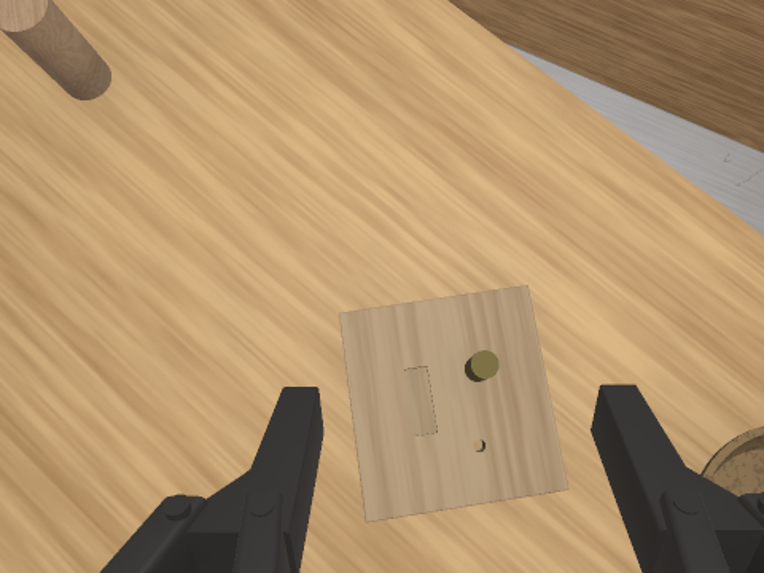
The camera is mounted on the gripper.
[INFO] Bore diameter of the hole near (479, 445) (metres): 0.006
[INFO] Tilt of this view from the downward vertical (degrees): 12
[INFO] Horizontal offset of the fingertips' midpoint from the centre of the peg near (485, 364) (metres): 0.030
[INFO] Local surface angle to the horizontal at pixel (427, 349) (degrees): 0
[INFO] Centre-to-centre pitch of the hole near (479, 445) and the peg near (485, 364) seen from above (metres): 0.036
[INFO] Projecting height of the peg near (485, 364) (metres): 0.029
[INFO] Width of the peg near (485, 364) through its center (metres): 0.012
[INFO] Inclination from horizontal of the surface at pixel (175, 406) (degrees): 0
